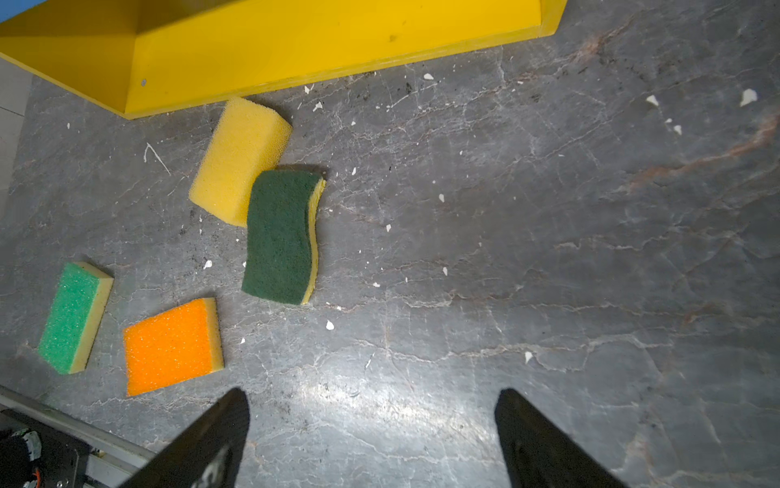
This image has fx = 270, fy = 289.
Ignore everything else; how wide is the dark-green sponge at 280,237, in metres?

It measures about 0.067 metres.

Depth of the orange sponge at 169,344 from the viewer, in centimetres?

It's about 27.7 centimetres away.

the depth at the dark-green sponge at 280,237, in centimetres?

About 24.4 centimetres from the camera.

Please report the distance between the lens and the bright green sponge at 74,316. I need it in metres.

Estimated at 0.336 metres.

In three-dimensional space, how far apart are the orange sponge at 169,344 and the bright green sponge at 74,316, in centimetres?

Straight line: 17.2 centimetres.

